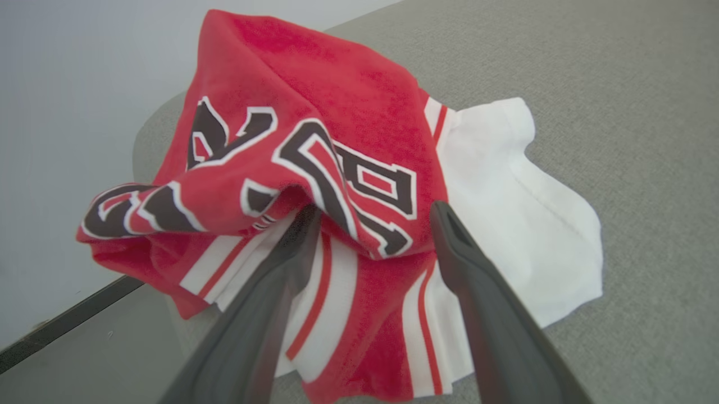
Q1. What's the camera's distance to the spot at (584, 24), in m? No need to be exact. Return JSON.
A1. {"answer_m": 0.22}

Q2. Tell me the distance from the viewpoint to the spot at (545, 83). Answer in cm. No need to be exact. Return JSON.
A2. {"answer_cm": 19}

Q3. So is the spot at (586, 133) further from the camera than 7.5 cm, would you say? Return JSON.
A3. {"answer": true}

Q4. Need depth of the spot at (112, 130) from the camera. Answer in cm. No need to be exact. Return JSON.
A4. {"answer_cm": 37}

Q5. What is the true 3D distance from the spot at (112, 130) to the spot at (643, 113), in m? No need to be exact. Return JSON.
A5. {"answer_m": 0.55}

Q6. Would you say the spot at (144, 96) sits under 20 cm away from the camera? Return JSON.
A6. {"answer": false}

